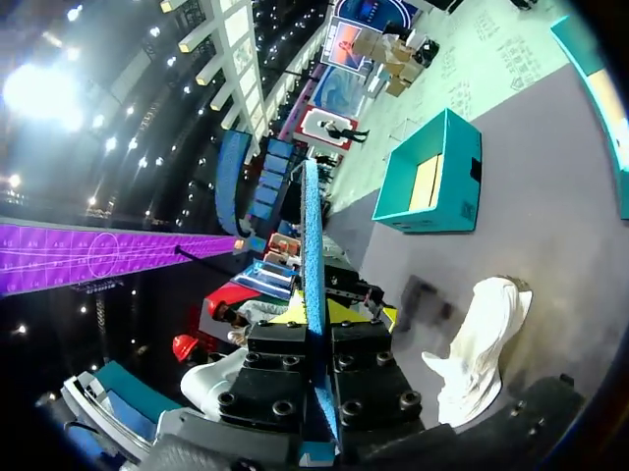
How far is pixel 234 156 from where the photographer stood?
23.731 feet

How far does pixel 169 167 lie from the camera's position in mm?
5243

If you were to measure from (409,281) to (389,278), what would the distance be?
0.139m

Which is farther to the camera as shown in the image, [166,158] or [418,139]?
[166,158]

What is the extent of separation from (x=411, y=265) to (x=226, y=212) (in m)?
8.295

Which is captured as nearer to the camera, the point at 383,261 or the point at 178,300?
the point at 383,261

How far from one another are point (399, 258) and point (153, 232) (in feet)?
25.078

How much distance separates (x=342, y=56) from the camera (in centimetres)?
583.0

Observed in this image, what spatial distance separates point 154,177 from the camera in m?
4.767

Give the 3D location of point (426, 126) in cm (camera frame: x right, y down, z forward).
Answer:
(32.6, -30.5, 52.3)

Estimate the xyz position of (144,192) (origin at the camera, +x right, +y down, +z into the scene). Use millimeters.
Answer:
(-5229, -998, 4594)

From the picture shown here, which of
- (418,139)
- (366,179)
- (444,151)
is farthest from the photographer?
(366,179)

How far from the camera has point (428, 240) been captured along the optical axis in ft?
1.900

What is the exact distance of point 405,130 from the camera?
1577 millimetres

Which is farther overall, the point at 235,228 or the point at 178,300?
the point at 235,228

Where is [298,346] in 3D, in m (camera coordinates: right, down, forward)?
(-0.009, 0.050, 0.076)

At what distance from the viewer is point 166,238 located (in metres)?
6.076

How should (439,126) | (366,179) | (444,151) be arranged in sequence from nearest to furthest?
(444,151)
(439,126)
(366,179)

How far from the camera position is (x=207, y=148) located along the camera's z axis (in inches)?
261.62

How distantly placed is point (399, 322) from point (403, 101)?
447.7cm

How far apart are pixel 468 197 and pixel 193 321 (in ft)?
26.257

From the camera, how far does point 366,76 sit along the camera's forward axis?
19.936 feet

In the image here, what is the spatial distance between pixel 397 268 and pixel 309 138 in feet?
25.901
